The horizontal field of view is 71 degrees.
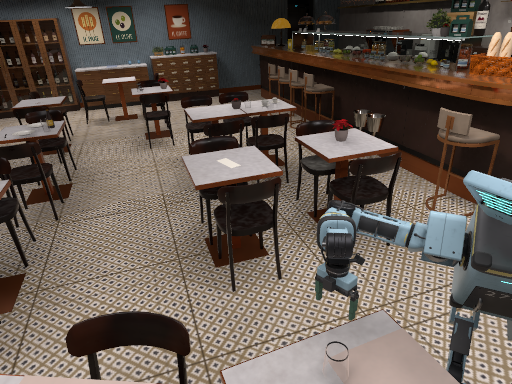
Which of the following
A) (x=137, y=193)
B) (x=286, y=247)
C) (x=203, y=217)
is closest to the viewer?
(x=286, y=247)

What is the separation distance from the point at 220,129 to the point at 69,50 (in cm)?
629.6

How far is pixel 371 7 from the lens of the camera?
27.498ft

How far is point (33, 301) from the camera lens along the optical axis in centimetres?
252.9

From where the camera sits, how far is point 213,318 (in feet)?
7.584

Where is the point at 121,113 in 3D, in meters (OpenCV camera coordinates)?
(-2.896, -1.690, 7.786)

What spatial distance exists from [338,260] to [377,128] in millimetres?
3396

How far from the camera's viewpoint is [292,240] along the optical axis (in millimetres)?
3079

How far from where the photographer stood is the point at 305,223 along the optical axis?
3323mm

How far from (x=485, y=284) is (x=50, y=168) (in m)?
3.724

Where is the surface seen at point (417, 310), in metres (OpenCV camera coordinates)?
(1.026, 0.753, 2.298)

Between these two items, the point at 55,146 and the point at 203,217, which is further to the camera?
the point at 55,146

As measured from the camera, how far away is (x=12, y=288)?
265.7 centimetres

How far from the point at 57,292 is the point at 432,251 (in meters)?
2.533

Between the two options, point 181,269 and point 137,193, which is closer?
point 181,269

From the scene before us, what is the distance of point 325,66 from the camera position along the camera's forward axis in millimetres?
5313

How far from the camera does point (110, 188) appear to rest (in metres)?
4.226

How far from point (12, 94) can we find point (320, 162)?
736.4cm

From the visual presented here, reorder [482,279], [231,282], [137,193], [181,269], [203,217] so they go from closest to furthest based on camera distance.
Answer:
[482,279] < [231,282] < [181,269] < [203,217] < [137,193]

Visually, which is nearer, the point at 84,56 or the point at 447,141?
the point at 447,141

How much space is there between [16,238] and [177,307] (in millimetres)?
1446

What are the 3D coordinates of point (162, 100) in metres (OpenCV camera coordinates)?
(-1.366, -1.337, 5.284)

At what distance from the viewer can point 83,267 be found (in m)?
2.861
